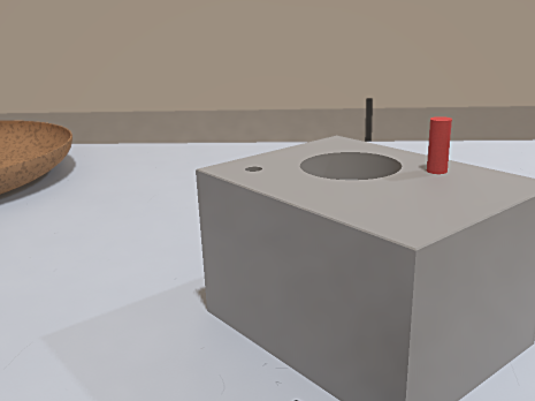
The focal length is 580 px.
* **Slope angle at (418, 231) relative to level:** 0 degrees
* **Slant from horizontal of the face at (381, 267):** 90 degrees
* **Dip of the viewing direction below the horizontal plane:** 19 degrees
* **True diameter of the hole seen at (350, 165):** 4.5 centimetres
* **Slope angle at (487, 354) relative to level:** 90 degrees
